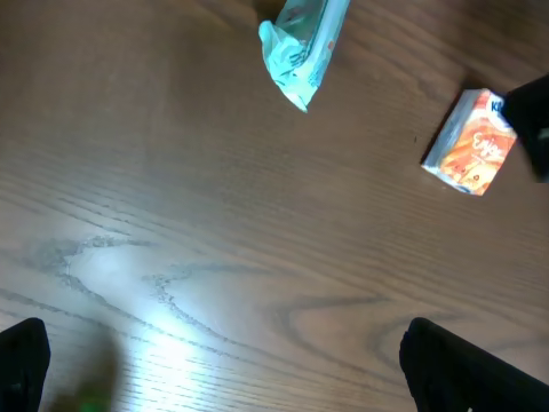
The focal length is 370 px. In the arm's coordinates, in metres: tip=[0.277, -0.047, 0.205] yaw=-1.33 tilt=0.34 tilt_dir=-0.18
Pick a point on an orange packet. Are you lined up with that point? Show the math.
Orange packet: pixel (476, 139)
Spot straight below the gripper: (185, 209)
Offset right in the picture ≈ 0.235 m
Offset up in the picture ≈ 0.062 m
Picture right, in the arm's axes = (cos(yaw), sin(yaw)) = (cos(-1.33), sin(-1.33)) = (0.238, -0.971)
Picture up, in the arm's axes = (-sin(yaw), cos(yaw)) = (0.971, 0.238)
Move = offset right * picture right + offset up * picture up = 0.235 * (0.238, -0.971) + 0.062 * (0.971, 0.238) = (0.116, -0.213) m
Target = tip + move = (0.277, -0.047) + (0.116, -0.213) = (0.393, -0.260) m
Length of the move = sqrt(0.116^2 + (-0.213)^2) = 0.243 m
Lined up (within 0.02 m)? 0.243 >= 0.02, so no
